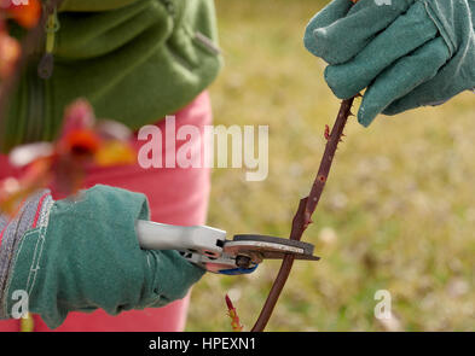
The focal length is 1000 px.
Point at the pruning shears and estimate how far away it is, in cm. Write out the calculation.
Position in the image: (220, 246)
Edge pixels: (138, 237), (319, 258)
Span in the image = √((319 − 138)² + (258 − 237)²) = 182 px
Physical span ≈ 13.3 cm
Distance from the camera = focal length × physical span / span in the image = 1000 × 13.3 / 182 = 73.1 cm
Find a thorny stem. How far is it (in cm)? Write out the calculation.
Position in the image: (305, 211)
Edge pixels: (259, 330), (351, 98)
Span in the image = √((351 − 259)² + (330 − 98)²) = 250 px
Physical span ≈ 17.4 cm
Distance from the camera = focal length × physical span / span in the image = 1000 × 17.4 / 250 = 69.6 cm
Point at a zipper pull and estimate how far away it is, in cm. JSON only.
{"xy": [50, 42], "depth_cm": 89.7}
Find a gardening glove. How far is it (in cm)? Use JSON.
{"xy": [70, 258], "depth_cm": 72.5}
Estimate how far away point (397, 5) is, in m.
0.728
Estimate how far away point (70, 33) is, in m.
0.910
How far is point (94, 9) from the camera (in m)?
0.904
